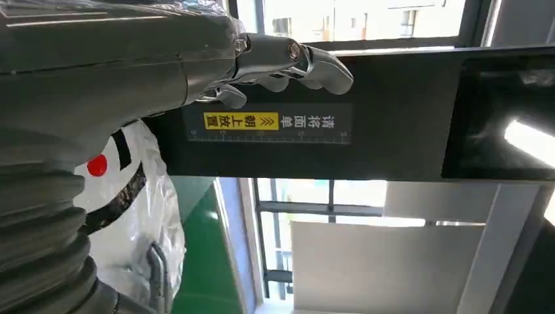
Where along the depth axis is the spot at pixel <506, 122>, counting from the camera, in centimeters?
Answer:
28.5 centimeters
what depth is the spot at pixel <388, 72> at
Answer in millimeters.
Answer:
290 millimeters
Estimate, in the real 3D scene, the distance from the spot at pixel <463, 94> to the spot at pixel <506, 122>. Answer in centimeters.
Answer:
5.4 centimeters
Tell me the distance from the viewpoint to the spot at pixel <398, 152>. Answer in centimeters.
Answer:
31.9 centimeters
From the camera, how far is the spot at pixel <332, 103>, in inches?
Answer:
12.3 inches
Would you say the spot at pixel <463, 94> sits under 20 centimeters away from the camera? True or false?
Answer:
false
